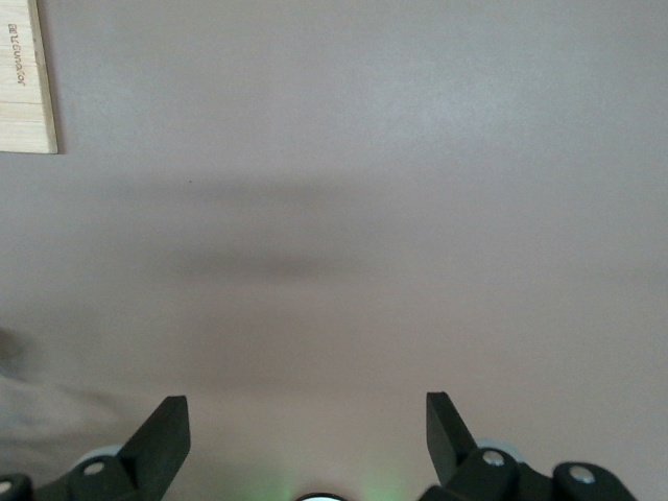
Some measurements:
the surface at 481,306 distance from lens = 57.6 centimeters
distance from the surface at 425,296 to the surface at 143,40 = 50.6 centimeters
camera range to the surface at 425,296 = 57.8 centimeters
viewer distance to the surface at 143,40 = 51.2 centimeters
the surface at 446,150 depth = 52.3 centimeters
